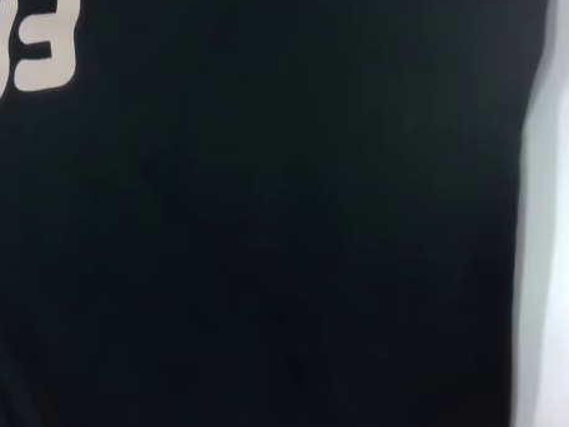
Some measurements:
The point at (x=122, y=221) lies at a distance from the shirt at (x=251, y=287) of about sixty-three millimetres.
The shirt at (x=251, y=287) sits two hundred fifty-four millimetres from the camera.
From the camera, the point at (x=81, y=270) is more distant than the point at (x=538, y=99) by sixty-eight millimetres.
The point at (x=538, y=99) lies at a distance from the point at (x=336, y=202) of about sixty-seven millimetres.
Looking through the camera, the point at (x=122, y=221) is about two hundred eighty-four millimetres away.
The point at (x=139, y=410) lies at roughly two hundred sixty-eight millimetres from the camera.
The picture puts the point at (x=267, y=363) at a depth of two hundred forty-eight millimetres.
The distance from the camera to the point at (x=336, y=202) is two hundred forty-five millimetres.
